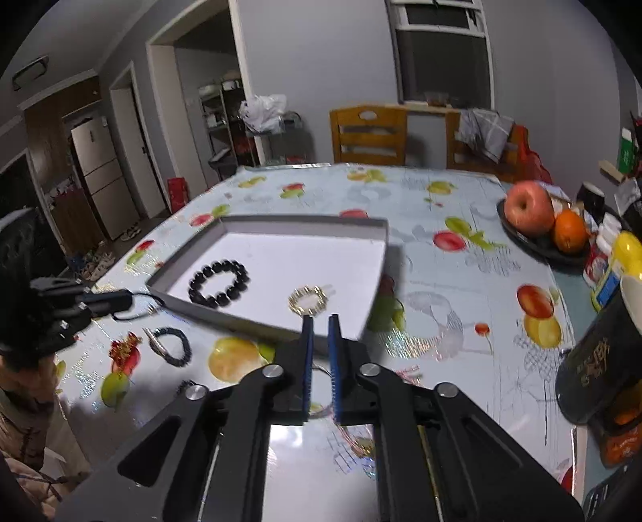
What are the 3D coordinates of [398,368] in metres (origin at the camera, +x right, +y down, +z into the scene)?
(0.070, 0.092, 0.194)

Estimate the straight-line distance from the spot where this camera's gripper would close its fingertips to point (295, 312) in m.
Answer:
0.137

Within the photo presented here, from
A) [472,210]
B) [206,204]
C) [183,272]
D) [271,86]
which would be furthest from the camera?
[271,86]

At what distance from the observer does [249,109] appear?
3.733 ft

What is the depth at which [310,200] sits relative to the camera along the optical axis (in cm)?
50.1

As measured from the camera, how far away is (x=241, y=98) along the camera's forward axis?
84.85 inches

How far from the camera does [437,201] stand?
0.432 metres

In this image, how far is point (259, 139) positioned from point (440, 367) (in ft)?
5.559

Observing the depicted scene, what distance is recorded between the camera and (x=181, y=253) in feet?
1.151

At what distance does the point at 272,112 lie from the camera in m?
1.144

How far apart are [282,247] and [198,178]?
253.8 cm

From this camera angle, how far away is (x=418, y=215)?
0.397 metres

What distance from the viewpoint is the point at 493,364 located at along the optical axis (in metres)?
0.172

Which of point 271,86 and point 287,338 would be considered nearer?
point 287,338

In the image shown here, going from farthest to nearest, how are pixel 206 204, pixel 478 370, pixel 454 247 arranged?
pixel 206 204
pixel 454 247
pixel 478 370

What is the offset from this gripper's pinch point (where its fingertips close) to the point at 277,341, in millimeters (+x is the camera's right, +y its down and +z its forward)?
(-41, 38, 99)

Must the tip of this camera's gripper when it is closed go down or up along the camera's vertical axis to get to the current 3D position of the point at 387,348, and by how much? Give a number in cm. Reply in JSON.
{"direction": "down", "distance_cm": 4.2}

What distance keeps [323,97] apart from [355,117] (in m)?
0.258

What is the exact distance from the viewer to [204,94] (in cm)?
197.0

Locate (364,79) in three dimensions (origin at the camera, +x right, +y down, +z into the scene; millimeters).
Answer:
(249, -984, 1039)

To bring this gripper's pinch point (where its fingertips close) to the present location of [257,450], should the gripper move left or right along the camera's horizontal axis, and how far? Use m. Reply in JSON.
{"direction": "left", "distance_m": 0.017}

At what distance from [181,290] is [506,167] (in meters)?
1.284

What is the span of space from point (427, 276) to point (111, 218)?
3.742m

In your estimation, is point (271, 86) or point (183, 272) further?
point (271, 86)

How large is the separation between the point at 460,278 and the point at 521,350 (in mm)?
120

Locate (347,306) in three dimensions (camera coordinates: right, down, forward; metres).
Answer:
(0.031, 0.046, 0.259)

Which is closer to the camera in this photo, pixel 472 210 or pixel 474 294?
pixel 474 294
